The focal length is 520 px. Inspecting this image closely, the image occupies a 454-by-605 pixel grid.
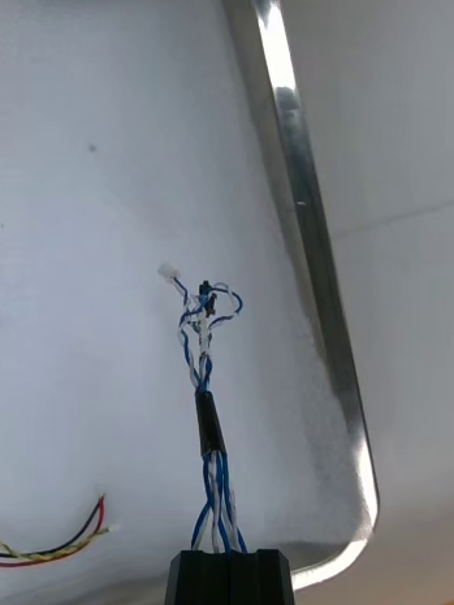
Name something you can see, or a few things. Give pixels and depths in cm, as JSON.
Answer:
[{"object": "metal tray", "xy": [303, 224], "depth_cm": 22.4}]

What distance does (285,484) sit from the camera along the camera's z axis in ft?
0.863

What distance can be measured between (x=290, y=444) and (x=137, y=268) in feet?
0.385

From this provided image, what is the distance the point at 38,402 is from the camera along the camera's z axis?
0.241 m

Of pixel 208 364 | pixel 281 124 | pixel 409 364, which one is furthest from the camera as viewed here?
pixel 409 364

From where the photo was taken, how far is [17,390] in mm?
239

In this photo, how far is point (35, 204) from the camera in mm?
228

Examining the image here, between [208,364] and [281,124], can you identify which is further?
[208,364]

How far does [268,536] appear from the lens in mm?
264

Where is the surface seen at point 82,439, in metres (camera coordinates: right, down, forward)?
(-0.070, 0.066, 0.247)

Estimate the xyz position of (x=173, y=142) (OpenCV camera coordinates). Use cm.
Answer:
(-2.4, -7.2, 23.2)

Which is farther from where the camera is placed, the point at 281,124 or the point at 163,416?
the point at 163,416

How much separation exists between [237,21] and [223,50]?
14 millimetres

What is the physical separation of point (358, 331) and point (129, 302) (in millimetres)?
116

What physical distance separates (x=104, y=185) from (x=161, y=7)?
80 millimetres

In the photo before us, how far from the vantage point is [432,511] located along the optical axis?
0.285 metres

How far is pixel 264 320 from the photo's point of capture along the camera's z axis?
0.251m

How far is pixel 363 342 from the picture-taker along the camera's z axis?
0.866ft
